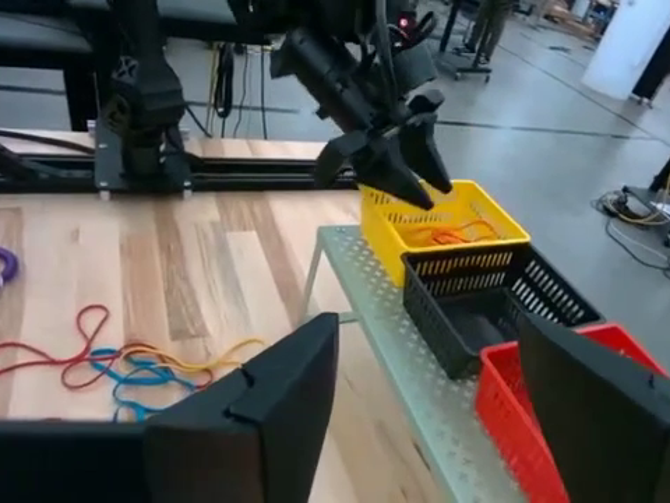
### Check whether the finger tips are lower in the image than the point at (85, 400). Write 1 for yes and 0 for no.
0

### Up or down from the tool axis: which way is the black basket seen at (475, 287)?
down

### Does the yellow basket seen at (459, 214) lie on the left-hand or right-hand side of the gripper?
right

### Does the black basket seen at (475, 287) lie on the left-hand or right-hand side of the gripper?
right

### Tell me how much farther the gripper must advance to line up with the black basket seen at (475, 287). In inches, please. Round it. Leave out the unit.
13

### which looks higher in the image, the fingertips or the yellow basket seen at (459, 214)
the yellow basket seen at (459, 214)

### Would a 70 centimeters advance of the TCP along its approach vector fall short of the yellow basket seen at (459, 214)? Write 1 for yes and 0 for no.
0

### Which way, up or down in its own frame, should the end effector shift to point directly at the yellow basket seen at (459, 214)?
down

